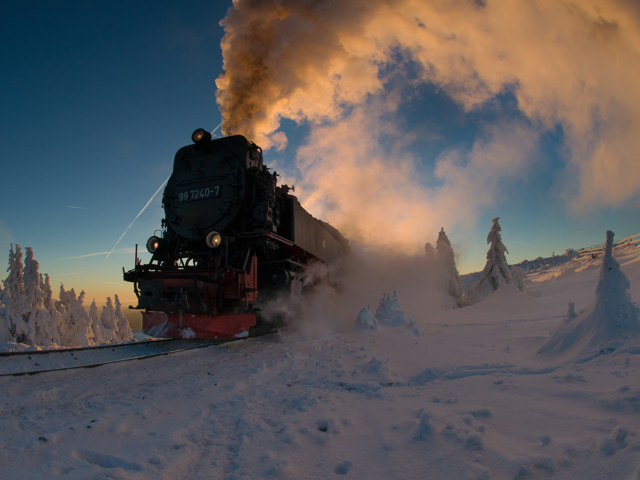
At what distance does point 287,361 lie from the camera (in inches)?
201

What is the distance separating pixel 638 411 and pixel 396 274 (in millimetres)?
14102

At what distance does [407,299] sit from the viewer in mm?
15069

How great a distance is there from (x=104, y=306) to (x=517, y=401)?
3071 cm

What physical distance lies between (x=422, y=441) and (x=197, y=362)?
14.7 ft

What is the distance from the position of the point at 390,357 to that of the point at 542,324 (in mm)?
4250

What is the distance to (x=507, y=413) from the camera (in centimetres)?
245

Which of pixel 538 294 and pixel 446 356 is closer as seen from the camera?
pixel 446 356

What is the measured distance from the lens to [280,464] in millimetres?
2041

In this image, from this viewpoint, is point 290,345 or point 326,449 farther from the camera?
point 290,345

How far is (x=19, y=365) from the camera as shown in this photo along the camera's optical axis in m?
5.30

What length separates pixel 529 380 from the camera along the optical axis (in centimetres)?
310

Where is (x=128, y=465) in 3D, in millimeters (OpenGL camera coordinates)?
(-1267, -1490, -2098)

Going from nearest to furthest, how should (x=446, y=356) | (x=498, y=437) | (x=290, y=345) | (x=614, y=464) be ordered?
(x=614, y=464) < (x=498, y=437) < (x=446, y=356) < (x=290, y=345)

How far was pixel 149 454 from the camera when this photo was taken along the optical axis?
223 cm

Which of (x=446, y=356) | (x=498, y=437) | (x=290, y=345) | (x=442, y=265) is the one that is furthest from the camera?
(x=442, y=265)

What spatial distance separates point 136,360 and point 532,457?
5.91 metres

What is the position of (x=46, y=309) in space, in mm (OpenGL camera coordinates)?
(-12532, -3188, -14580)

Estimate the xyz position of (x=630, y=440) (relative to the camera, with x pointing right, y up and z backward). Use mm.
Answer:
(1719, -1112, -1727)

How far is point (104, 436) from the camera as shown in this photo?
2.61 metres

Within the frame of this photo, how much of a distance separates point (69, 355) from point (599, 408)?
799 cm

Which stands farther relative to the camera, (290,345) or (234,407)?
(290,345)

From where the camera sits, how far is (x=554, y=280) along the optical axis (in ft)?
89.6
